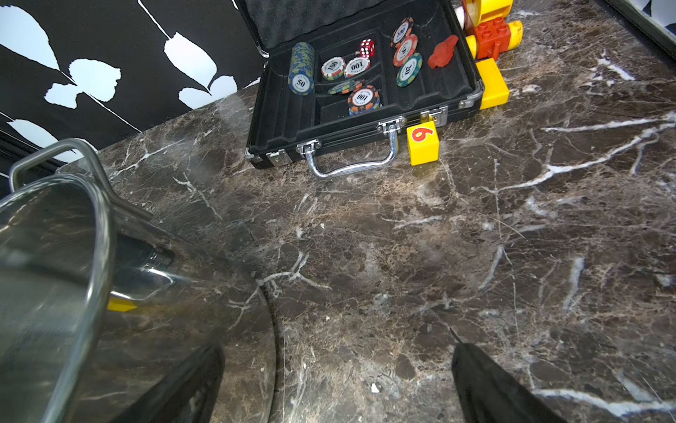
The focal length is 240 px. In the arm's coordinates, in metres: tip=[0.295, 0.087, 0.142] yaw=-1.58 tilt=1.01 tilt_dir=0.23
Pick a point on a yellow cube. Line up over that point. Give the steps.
Yellow cube: at (423, 138)
Spot straight below the gripper: (388, 356)
Gap right in the picture ~ 0.058 m
Gap up in the picture ~ 0.177 m
Picture right, in the arm's axes = (cos(yaw), sin(yaw)) = (cos(-1.58), sin(-1.58)) = (-0.009, -1.000)
Picture up, in the arm's axes = (-sin(yaw), cos(yaw)) = (1.000, -0.009)
Move = gap right * picture right + gap up * picture up = 0.058 * (-0.009, -1.000) + 0.177 * (1.000, -0.009) = (0.176, -0.060) m
New position = tip + move = (0.295, 0.087) + (0.176, -0.060) = (0.471, 0.027) m
Distance to move = sqrt(0.176**2 + (-0.060)**2) = 0.186 m
Already lined up (within 0.02 m)? 0.186 >= 0.02, so no
